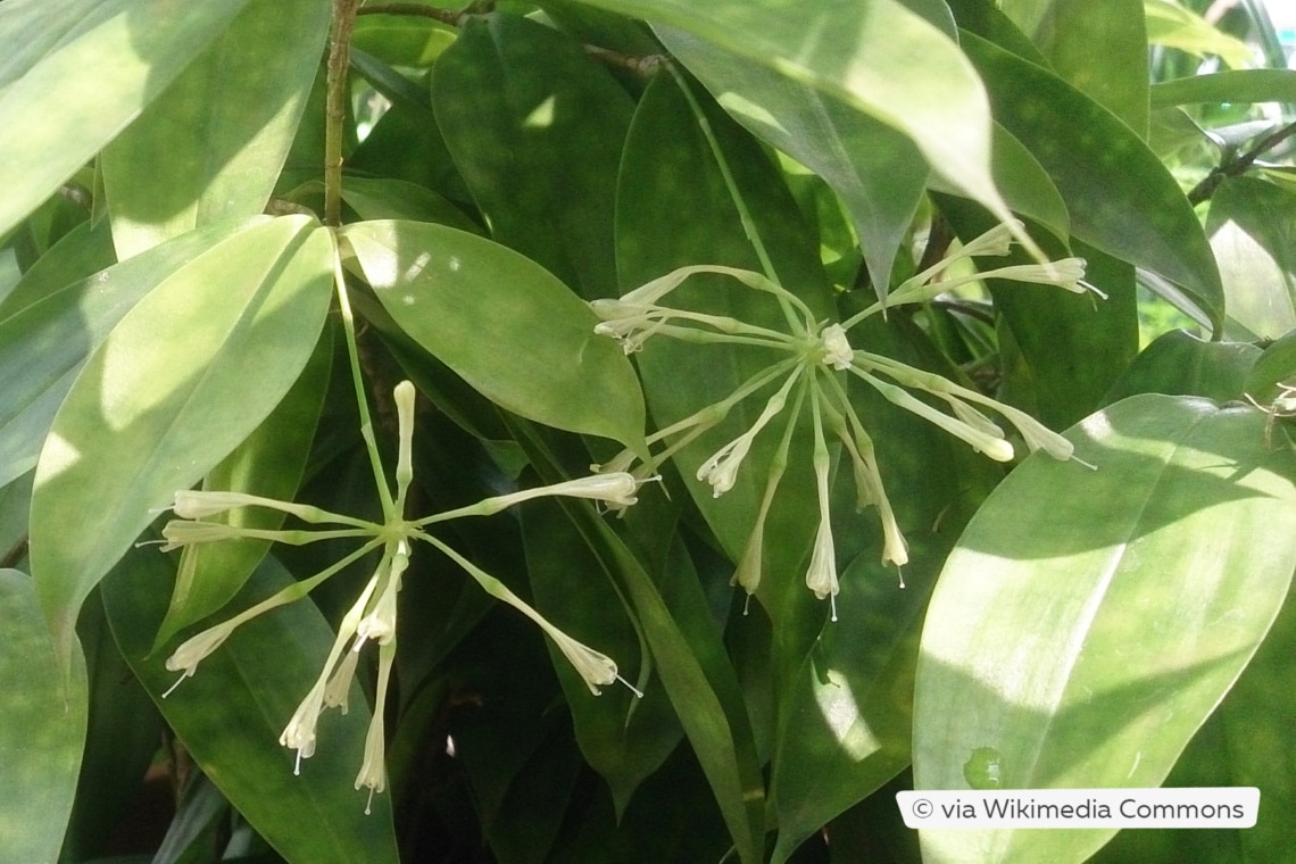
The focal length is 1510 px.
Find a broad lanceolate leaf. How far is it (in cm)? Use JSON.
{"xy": [172, 399], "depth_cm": 37.9}
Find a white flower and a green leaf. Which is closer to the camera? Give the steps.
White flower: pixel (305, 725), depth ~ 39.5 cm
Green leaf: pixel (714, 240), depth ~ 50.0 cm
Compare the depths: 39.5 < 50.0
Closer to the camera: white flower
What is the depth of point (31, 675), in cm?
41.0
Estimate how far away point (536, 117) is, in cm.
54.0
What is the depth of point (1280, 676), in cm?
42.1
